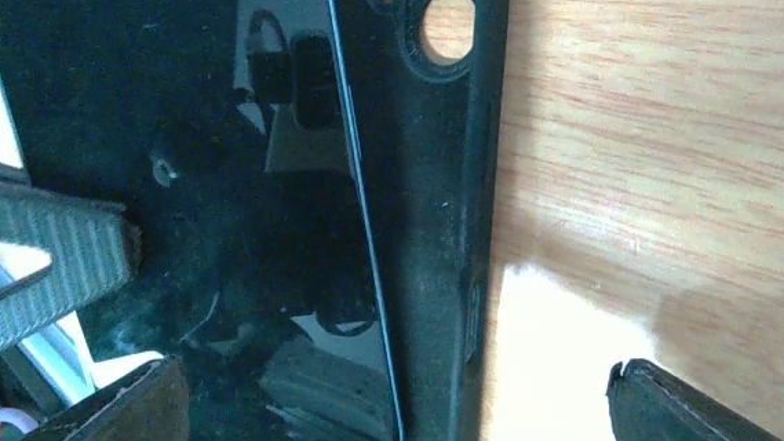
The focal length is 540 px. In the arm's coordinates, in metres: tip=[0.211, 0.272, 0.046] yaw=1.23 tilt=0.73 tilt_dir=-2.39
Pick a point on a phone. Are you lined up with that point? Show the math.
Phone: pixel (157, 10)
Going straight down, the gripper lands at: (490, 331)
Offset right in the image ~ -0.052 m
Offset up in the image ~ 0.070 m
Image right, in the arm's axes = (cos(yaw), sin(yaw)) = (cos(1.23), sin(1.23)) = (0.334, 0.942)
Image up, in the arm's axes = (-sin(yaw), cos(yaw)) = (-0.942, 0.334)
Move = offset right * image right + offset up * image up = -0.052 * (0.334, 0.942) + 0.070 * (-0.942, 0.334) = (-0.083, -0.026) m
Goal = tip + move = (0.211, 0.272) + (-0.083, -0.026) = (0.128, 0.246) m
Distance to move = sqrt((-0.083)**2 + (-0.026)**2) = 0.087 m
Lined up (within 0.02 m)? 0.087 >= 0.02, so no
